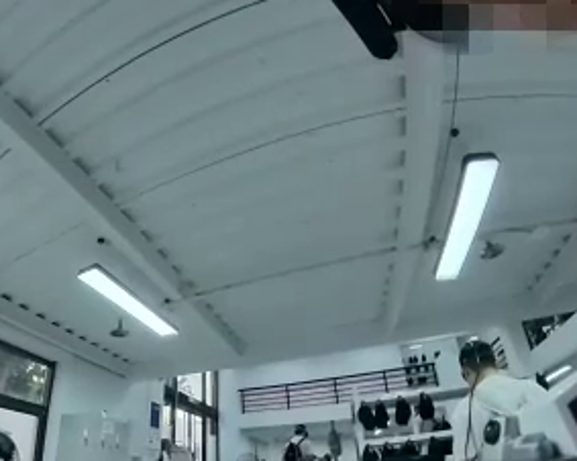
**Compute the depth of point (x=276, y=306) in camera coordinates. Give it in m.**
About 3.223 m.

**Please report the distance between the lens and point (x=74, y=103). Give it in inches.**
About 55.0 in.

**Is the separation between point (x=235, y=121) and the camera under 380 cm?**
Yes.

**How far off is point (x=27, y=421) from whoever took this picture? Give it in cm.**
About 208.8 cm.

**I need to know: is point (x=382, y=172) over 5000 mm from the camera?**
No.

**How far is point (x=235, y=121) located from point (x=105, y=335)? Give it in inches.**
About 119.2 in.

